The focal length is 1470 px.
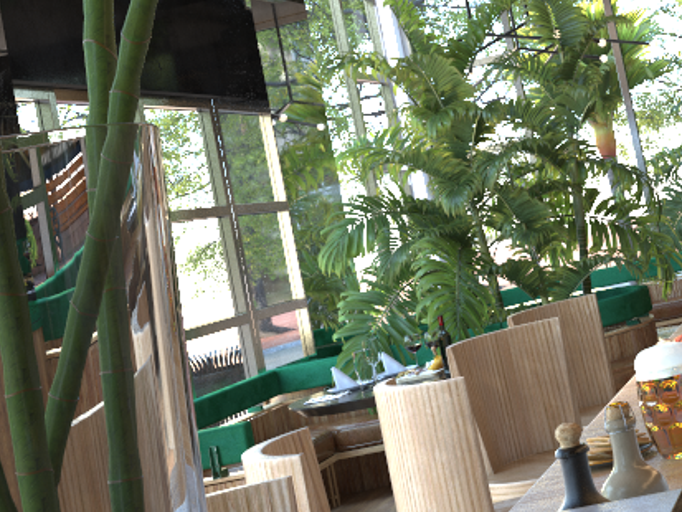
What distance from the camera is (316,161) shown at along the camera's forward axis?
1034cm

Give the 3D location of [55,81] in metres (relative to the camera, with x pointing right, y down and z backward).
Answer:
(-1.45, -0.91, -7.90)

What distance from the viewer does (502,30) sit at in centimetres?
1350

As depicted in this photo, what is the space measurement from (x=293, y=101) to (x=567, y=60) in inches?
74.2

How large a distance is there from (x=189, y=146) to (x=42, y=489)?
8.78 m

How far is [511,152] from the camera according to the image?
922 cm

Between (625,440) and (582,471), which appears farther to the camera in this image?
(625,440)

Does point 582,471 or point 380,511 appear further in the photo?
point 380,511

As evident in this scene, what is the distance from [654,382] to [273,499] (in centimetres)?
72

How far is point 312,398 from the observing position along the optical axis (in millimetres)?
7923

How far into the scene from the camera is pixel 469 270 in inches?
375

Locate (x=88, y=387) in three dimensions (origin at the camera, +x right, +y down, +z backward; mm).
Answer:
(-138, 71, -885)

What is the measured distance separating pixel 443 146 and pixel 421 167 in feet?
0.68

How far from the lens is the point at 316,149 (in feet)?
34.1

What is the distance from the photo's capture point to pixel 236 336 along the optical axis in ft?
32.0

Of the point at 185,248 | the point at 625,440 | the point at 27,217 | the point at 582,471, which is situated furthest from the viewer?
the point at 185,248

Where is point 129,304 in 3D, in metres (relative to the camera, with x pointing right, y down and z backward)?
(-0.12, 0.03, -0.90)

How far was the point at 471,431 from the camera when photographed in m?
3.61

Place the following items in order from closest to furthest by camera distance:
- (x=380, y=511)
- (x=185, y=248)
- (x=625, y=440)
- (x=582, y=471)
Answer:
(x=582, y=471) < (x=625, y=440) < (x=380, y=511) < (x=185, y=248)

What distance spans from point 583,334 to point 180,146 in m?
4.43

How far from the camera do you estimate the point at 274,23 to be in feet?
33.1

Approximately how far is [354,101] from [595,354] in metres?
7.35

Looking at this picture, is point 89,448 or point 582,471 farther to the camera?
point 582,471
